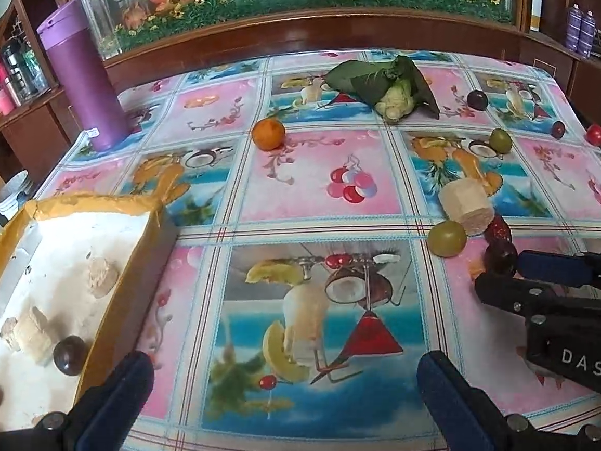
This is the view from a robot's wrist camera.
Q: which way does the purple flask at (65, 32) need to move to get to the green round fruit at (446, 239)? left or right?
A: right
Q: Please say whether the orange at (267, 133) is too wide for gripper fingers that open to 15mm. Answer yes or no.
A: yes
Q: For the orange at (267, 133) to reach the location of the dark purple fruit at (478, 100), what distances along the camera's left/right, up/down and forward/back are needed? Use mm. Positive means right and up and forward.
A: (+249, +75, +19)
Q: If someone dragged the dark purple fruit at (478, 100) to the green round fruit at (446, 239), would that drag bring the object closer to the camera or farther from it?
A: closer
